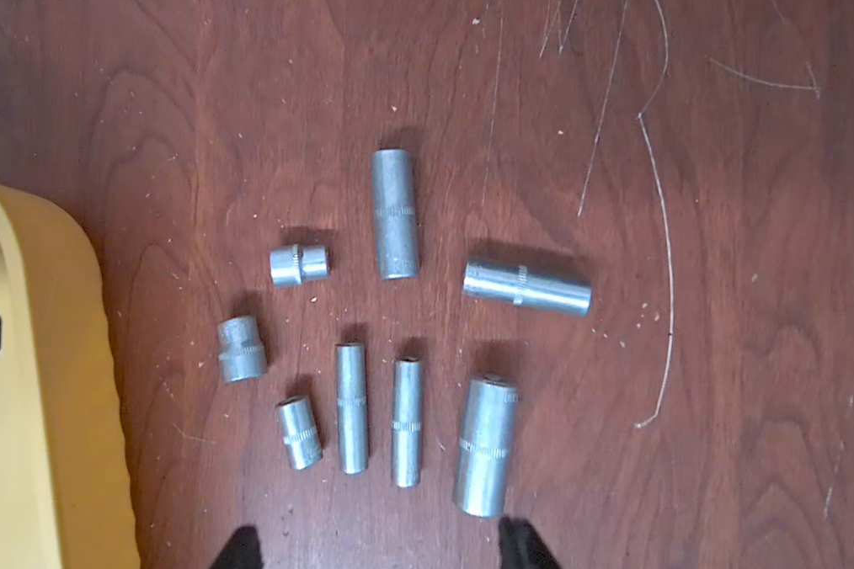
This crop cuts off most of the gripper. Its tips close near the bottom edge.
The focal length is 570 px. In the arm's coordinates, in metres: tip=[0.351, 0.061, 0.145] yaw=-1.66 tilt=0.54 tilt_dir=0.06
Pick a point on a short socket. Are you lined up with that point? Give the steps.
Short socket: pixel (243, 364)
Going straight down, the gripper lands at: (424, 402)
Error right in the picture ≈ -0.071 m
Error up in the picture ≈ 0.014 m
Picture right, in the arm's axes = (cos(yaw), sin(yaw)) = (cos(-1.66), sin(-1.66)) = (-0.089, -0.996)
Picture up, in the arm's axes = (-sin(yaw), cos(yaw)) = (0.996, -0.089)
Move = error right × picture right + error up × picture up = -0.071 × (-0.089, -0.996) + 0.014 × (0.996, -0.089) = (0.020, 0.069) m
New position = tip + move = (0.351, 0.061) + (0.020, 0.069) = (0.371, 0.130) m
Distance to move = √(0.020² + 0.069²) = 0.072 m
Lined up (within 0.02 m)? 0.072 ≥ 0.02, so no
